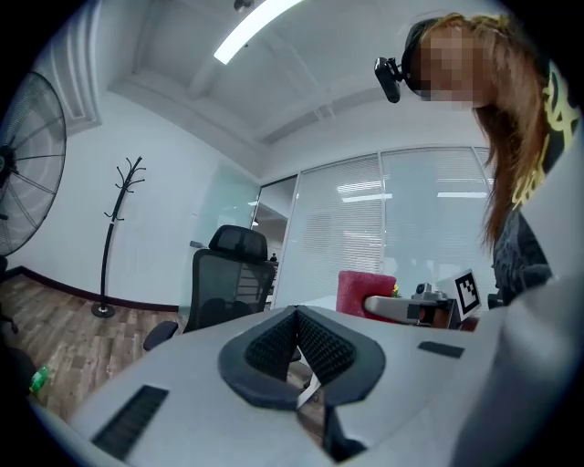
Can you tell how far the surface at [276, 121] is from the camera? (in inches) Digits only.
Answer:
82.1
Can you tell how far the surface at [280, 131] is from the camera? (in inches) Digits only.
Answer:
96.2
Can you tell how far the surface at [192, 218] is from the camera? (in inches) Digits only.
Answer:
64.3
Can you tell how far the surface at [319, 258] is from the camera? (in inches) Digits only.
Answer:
56.1
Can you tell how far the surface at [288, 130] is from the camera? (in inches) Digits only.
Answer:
94.7
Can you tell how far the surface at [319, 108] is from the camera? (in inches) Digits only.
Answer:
69.7
